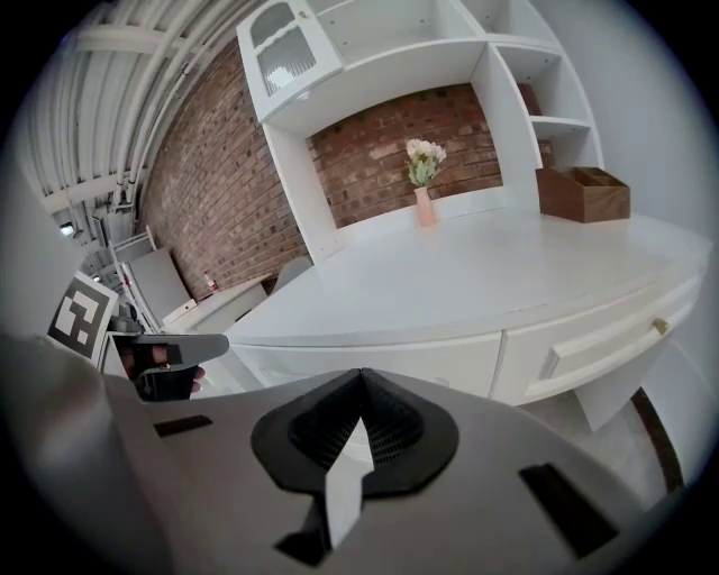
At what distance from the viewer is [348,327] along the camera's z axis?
0.520ft

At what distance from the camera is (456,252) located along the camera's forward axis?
0.245 metres

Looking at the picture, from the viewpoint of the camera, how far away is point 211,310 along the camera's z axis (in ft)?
2.117

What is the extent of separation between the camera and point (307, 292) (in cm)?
30.4

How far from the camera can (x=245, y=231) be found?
37.20 inches

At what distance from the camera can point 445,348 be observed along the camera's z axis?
12.6 cm

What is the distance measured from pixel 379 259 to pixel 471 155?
636 mm

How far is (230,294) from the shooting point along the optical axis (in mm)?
805

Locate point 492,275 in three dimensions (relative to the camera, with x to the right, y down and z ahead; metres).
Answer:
(0.138, -0.010, 0.153)

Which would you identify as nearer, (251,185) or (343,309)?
(343,309)

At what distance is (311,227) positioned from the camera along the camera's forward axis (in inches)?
21.75

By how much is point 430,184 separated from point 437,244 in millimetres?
457

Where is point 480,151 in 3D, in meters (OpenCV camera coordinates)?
(0.472, -0.537, 0.488)

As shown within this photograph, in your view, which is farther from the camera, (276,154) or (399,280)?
(276,154)

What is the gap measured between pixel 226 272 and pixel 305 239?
112.2 centimetres

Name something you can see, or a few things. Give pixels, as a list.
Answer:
- knob (660, 327)

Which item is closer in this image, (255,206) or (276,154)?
(276,154)

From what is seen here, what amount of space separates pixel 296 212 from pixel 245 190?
2.228 feet
